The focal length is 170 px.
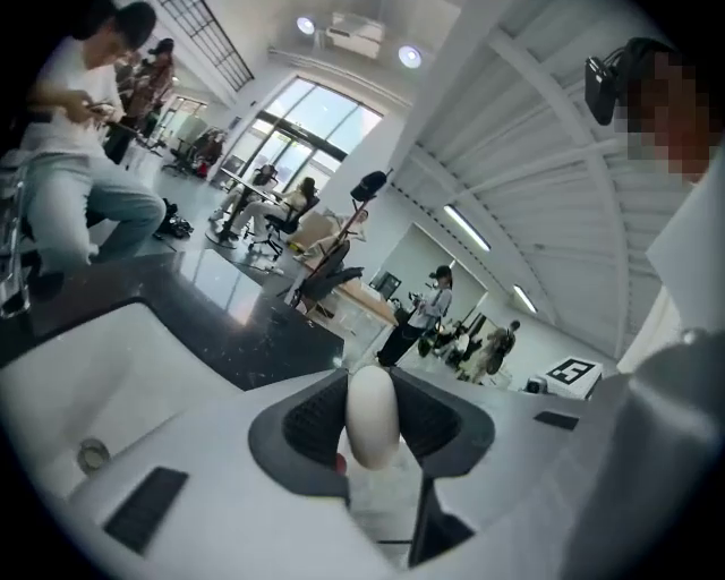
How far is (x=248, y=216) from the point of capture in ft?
6.215

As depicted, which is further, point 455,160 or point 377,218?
point 377,218

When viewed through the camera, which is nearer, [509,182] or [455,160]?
[509,182]

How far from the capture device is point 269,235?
2.238 m

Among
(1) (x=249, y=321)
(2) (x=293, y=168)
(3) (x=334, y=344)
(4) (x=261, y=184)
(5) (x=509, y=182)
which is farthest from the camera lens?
(2) (x=293, y=168)

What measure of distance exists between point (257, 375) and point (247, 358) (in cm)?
3.7

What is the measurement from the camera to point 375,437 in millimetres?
69

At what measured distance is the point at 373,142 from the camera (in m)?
3.525

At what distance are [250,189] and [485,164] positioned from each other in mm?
2799

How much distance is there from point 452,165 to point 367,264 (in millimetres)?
2841

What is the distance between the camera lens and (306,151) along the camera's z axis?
3.637 m

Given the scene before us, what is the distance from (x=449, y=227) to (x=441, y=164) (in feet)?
6.930

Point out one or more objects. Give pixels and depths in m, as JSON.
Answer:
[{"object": "soap", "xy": [370, 411], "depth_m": 0.075}]

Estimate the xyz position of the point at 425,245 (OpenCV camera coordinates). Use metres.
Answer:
(1.584, -1.074, 4.348)

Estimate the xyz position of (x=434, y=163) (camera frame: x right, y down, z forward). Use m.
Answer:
(1.024, -1.823, 2.138)

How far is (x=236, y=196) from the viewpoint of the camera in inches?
73.34

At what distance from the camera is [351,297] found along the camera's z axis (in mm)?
1439

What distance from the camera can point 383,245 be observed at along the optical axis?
4234 mm
